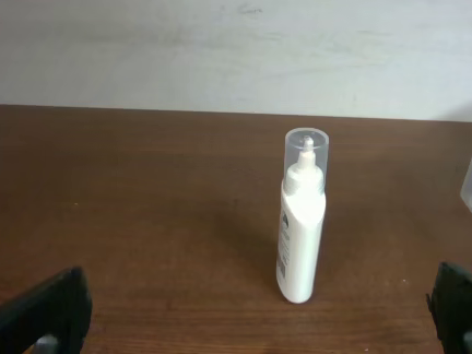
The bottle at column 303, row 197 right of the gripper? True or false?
true
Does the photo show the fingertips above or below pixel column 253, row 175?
below
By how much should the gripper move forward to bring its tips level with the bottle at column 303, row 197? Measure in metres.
0.138
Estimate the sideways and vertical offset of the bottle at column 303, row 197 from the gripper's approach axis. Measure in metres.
right: 0.027, down: 0.060
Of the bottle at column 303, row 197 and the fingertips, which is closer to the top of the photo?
the bottle at column 303, row 197
